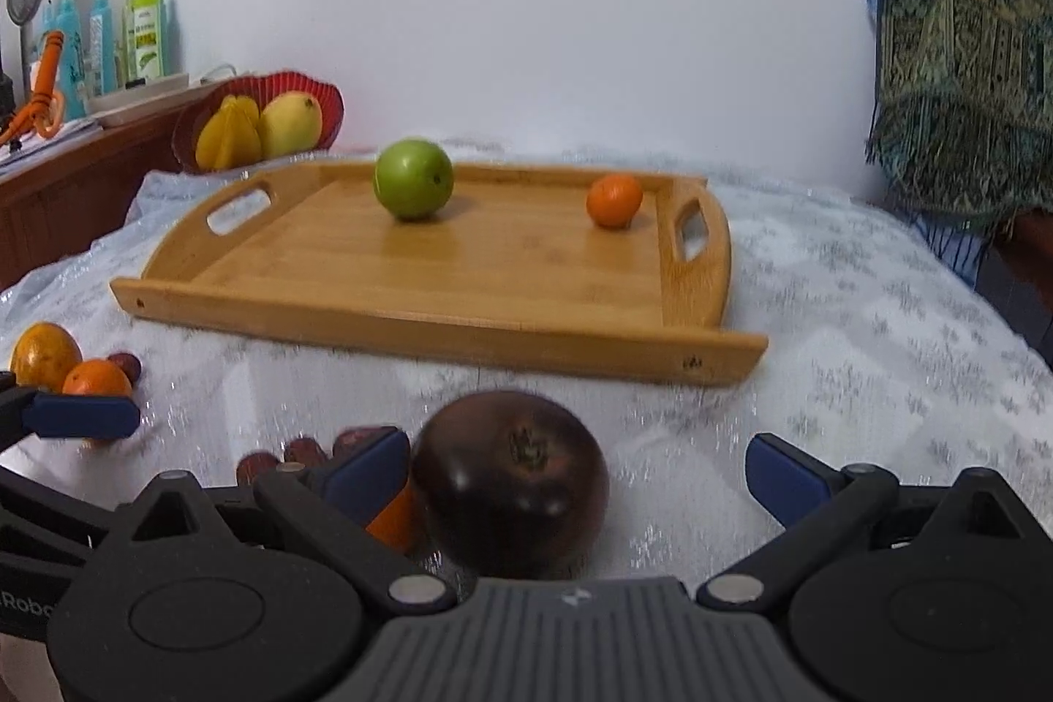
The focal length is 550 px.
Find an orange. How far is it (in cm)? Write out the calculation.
Location: (615, 197)
Edge pixels: (586, 201), (641, 201)
Size in the image = 641 - 586 = 55 px
Real size: about 3.8 cm
Distance from the camera = focal length * real size / size in the image = 550 * 3.8 / 55 = 38.0 cm
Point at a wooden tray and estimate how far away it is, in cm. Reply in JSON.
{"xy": [510, 279], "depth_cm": 31.1}
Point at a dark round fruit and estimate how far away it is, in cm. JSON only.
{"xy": [510, 477], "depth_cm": 13.3}
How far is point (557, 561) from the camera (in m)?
0.133
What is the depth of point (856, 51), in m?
0.637
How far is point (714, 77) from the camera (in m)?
0.685
